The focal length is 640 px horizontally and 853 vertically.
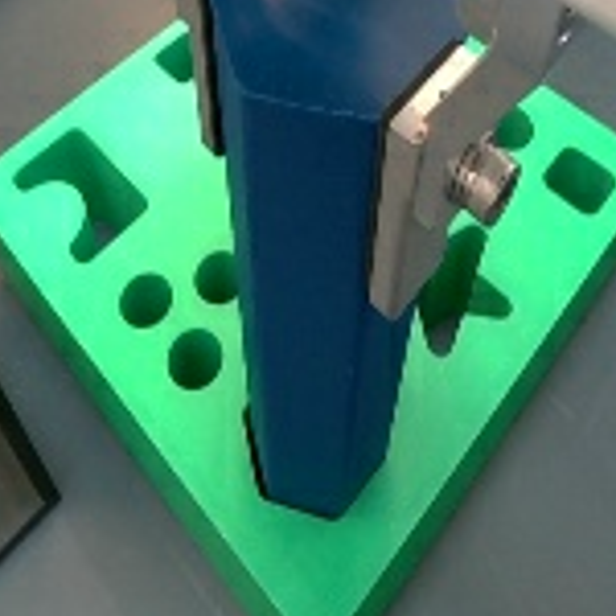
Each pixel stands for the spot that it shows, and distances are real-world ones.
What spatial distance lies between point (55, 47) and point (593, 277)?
0.343 metres

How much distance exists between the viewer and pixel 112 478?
27.8 centimetres

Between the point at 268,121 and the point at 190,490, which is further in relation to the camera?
the point at 190,490

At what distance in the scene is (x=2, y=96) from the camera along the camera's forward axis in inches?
15.63

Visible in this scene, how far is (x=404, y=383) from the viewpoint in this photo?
245 mm

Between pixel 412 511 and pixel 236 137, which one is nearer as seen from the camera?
pixel 236 137

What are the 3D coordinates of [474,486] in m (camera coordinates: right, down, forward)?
(0.071, 0.058, 0.277)

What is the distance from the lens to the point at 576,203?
326 mm

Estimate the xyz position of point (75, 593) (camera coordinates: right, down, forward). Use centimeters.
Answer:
(-9.5, 8.7, 25.5)

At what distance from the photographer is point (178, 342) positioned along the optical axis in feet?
0.841

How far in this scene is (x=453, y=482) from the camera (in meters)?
0.241

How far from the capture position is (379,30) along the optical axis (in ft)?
0.411

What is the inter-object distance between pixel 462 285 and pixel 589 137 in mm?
81

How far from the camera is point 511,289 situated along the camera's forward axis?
0.875ft

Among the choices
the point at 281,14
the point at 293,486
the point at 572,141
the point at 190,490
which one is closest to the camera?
the point at 281,14

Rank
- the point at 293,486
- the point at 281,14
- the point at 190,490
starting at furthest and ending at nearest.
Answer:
the point at 190,490
the point at 293,486
the point at 281,14

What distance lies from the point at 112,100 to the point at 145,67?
0.024m

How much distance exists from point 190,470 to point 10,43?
1.002ft

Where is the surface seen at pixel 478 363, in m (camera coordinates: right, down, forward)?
(0.065, 0.016, 0.250)

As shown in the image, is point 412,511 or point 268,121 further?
point 412,511

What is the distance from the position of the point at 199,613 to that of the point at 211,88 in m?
0.169

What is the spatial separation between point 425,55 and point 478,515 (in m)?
0.187

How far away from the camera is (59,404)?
0.295 metres
